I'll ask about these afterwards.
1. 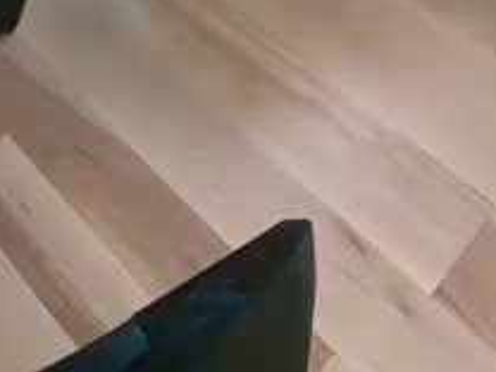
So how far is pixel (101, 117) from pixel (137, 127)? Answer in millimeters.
25
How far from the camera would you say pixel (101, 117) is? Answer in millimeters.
422
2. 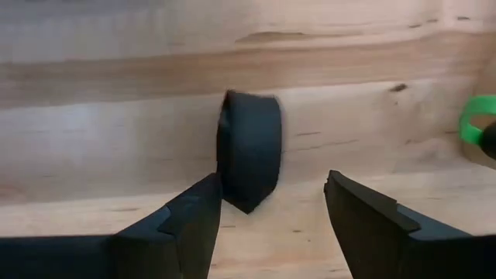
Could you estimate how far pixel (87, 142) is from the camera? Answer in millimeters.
111
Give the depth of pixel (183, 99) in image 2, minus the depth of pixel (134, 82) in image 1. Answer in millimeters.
-307
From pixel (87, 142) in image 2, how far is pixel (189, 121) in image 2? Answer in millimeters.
46
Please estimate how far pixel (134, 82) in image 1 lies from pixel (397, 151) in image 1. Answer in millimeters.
153
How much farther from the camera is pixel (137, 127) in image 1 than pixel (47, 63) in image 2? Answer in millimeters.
306
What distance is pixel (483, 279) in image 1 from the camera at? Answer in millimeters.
294
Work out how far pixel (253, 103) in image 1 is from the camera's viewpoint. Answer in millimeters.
370
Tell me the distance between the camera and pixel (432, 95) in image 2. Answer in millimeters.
110
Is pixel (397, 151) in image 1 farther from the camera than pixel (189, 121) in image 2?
Yes
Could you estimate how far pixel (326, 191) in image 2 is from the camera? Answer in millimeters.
105
